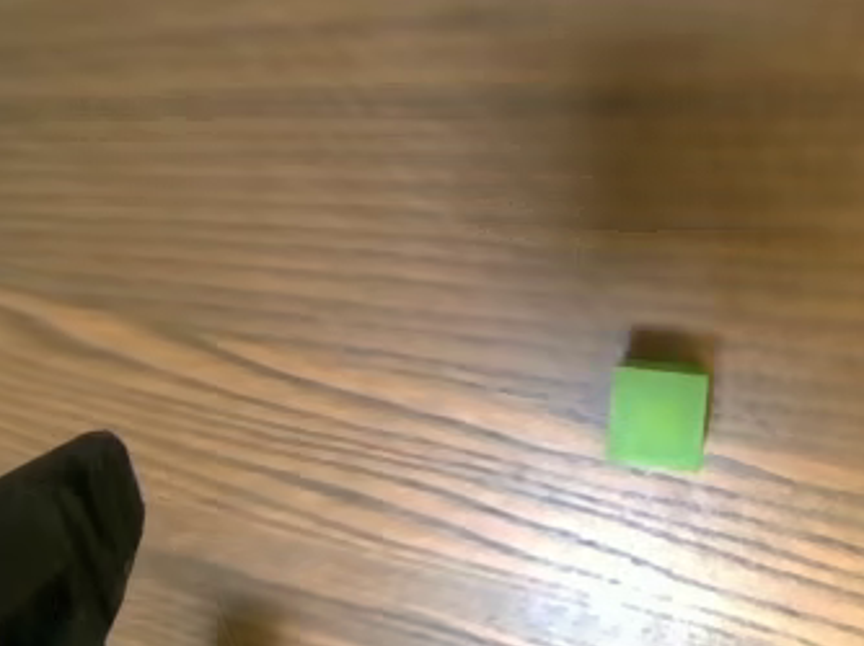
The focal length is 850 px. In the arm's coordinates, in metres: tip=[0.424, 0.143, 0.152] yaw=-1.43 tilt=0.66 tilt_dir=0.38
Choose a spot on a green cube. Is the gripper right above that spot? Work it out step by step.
Green cube: pixel (658, 412)
Where the gripper would land: (638, 407)
Error right in the image ~ 0.006 m
Error up in the image ~ -0.002 m
Image right, in the arm's axes = (cos(yaw), sin(yaw)) = (cos(-1.43), sin(-1.43)) = (0.140, -0.990)
Image up, in the arm's axes = (-sin(yaw), cos(yaw)) = (0.990, 0.140)
Move = error right * image right + error up * image up = 0.006 * (0.140, -0.990) + (-0.002) * (0.990, 0.140) = (-0.001, -0.006) m
Target = tip + move = (0.424, 0.143) + (-0.001, -0.006) = (0.423, 0.137) m
Length of the move = sqrt((-0.001)**2 + (-0.006)**2) = 0.006 m
Lined up (within 0.02 m)? 0.006 < 0.02, so yes
